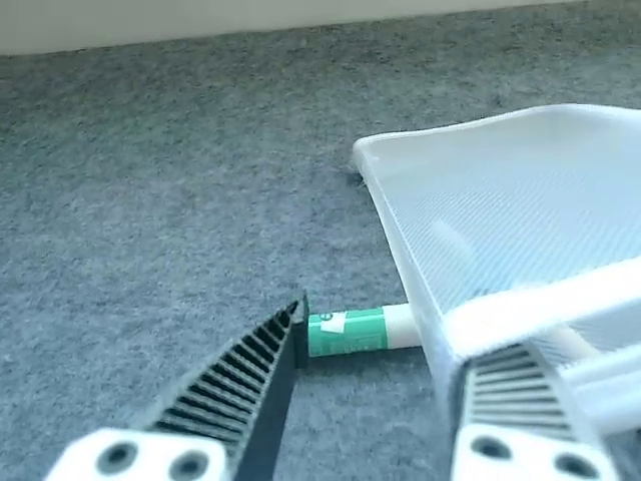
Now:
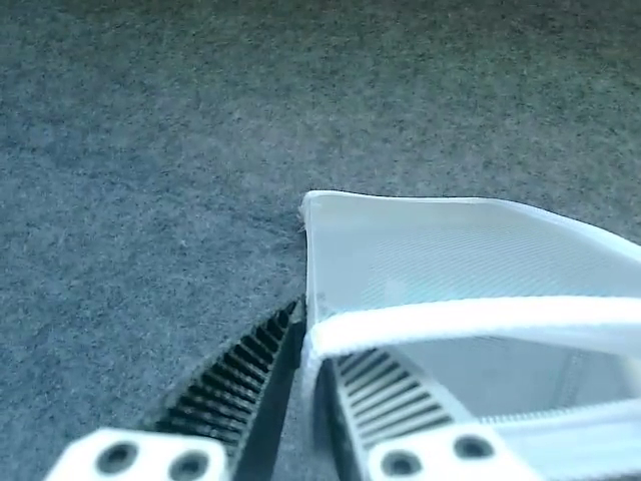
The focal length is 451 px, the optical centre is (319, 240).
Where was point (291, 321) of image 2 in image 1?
on the gripper
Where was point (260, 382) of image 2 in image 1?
on the gripper
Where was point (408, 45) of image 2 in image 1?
[249, 104]
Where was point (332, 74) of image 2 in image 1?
[175, 144]
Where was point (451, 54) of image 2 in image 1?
[292, 101]
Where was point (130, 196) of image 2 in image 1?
out of view
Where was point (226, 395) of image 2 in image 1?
on the gripper
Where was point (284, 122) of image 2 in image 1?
[128, 198]
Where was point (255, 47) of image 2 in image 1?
[92, 140]
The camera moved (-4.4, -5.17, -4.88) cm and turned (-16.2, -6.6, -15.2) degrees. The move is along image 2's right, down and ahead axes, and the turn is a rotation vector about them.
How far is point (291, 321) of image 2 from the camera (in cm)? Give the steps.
In image 1: it moves with the camera, so can't triangulate
Depth by eye ≈ 12.4 cm
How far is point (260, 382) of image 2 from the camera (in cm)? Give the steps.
In image 1: it moves with the camera, so can't triangulate
Depth by eye ≈ 9.9 cm
